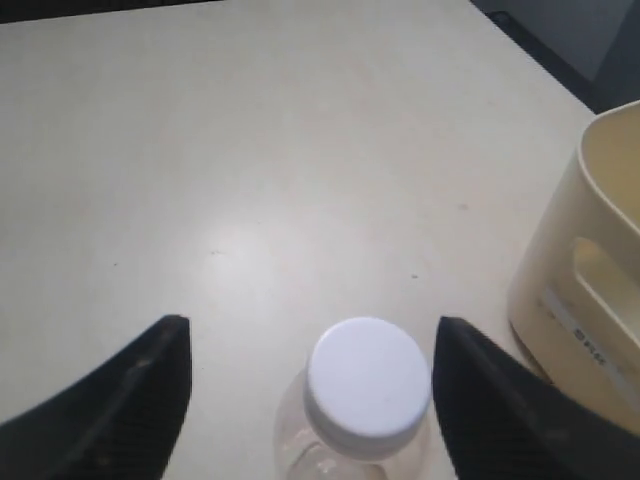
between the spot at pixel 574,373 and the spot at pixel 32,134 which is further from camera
spot at pixel 32,134
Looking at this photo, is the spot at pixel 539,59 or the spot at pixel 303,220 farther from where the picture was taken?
spot at pixel 539,59
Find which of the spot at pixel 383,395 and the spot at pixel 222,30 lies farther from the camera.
spot at pixel 222,30
